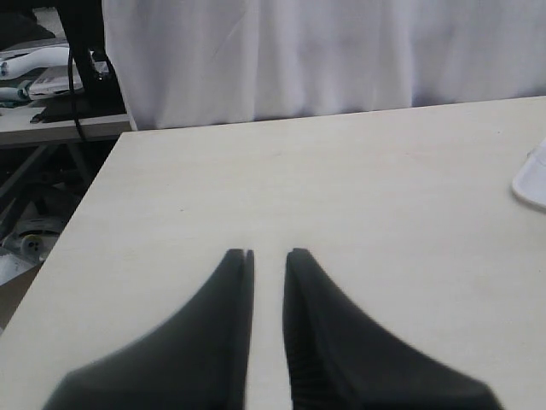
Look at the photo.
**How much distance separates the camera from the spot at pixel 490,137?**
57.4 centimetres

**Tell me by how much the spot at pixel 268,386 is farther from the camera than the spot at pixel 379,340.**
22.3 centimetres

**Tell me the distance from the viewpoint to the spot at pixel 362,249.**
40.5 centimetres

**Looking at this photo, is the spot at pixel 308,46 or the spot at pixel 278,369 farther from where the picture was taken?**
The spot at pixel 308,46

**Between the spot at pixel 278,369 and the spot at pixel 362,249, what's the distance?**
14.7 centimetres

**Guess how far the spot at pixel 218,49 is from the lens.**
62.0 centimetres

